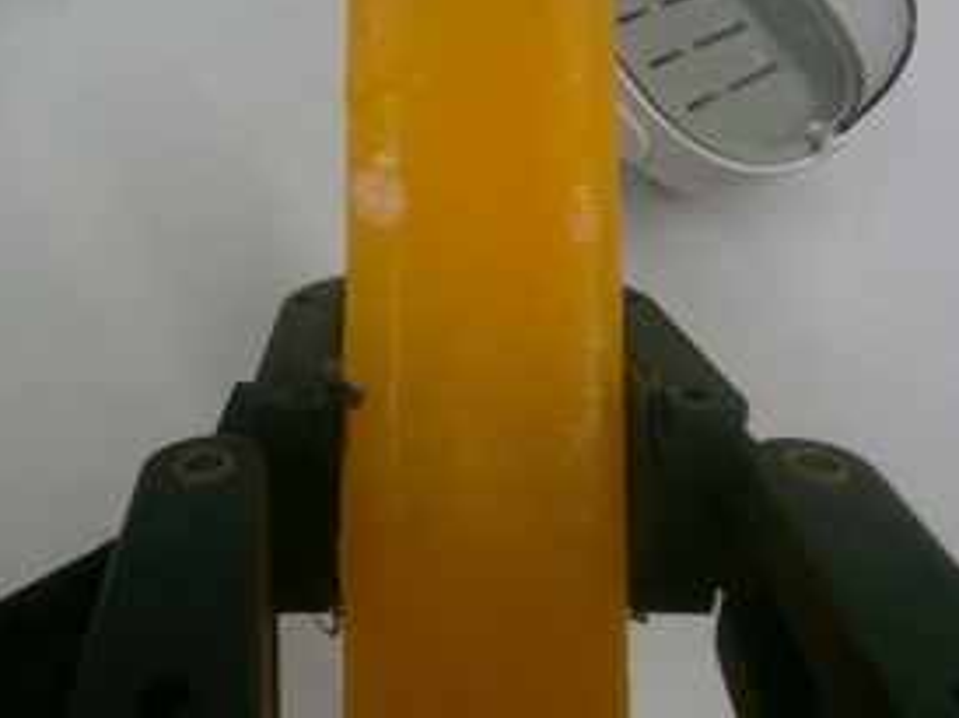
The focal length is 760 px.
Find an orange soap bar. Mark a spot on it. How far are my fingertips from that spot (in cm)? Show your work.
Where the fingertips would meet: pixel (457, 341), depth ≈ 11.2 cm
Orange soap bar: pixel (484, 471), depth ≈ 7.9 cm
Forward = object depth - fingertip depth = 7.9 - 11.2 = -3.3 cm
Right of the fingertips ≈ 0.0 cm
Down from the fingertips ≈ 1.2 cm
Distance = √(forward² + right² + down²) = √((-3.3)² + 0.0² + 1.2²) = 3.5 cm
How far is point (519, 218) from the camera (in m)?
0.08
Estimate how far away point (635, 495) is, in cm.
7.9
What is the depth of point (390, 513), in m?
0.08
